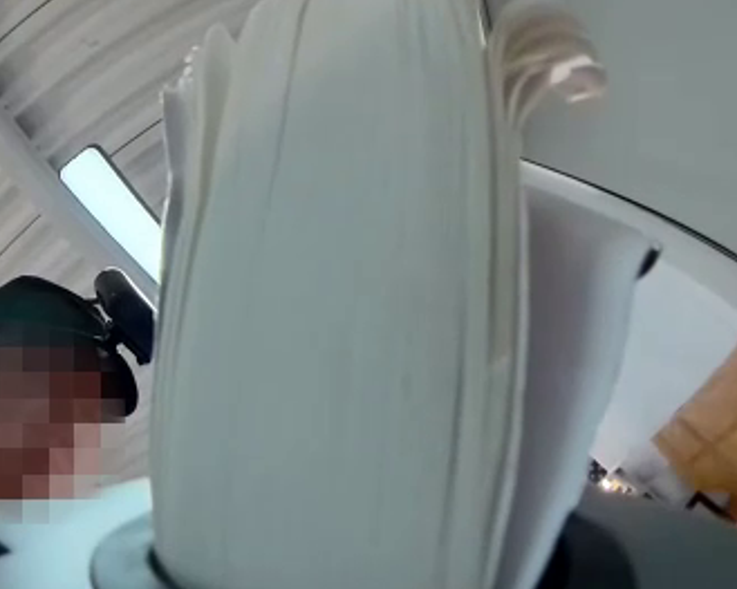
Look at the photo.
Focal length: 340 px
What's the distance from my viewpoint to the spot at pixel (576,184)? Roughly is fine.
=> 1.6 meters
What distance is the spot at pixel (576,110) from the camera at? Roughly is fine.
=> 1.3 meters
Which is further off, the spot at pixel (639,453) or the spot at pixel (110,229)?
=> the spot at pixel (639,453)
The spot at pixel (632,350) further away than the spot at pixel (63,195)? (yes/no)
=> yes
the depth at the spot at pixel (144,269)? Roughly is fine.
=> 1.3 meters
